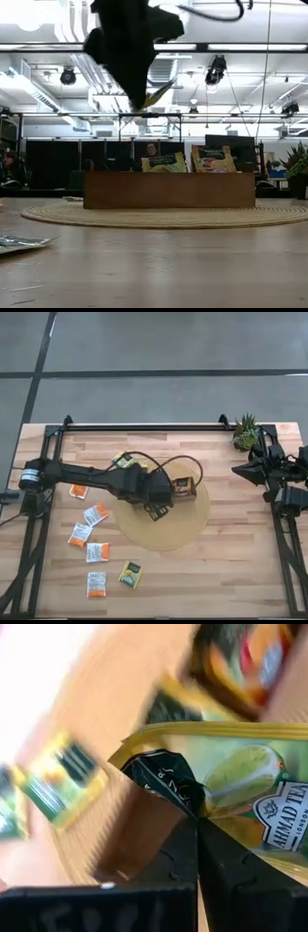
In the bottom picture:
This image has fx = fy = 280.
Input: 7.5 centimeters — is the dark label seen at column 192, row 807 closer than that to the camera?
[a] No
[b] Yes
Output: a
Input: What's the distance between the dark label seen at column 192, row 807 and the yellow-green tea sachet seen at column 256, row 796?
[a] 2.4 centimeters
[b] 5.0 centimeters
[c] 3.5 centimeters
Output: a
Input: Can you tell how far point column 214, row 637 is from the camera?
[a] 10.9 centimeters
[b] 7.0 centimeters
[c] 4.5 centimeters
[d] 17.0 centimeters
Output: d
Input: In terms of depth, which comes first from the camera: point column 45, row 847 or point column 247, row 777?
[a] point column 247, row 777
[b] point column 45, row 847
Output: a
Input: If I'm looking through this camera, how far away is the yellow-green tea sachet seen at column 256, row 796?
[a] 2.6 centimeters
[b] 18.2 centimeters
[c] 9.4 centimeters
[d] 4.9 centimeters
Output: c
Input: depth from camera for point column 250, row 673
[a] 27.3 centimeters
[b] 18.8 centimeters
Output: b
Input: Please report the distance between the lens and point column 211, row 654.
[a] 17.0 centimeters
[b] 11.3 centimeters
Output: a
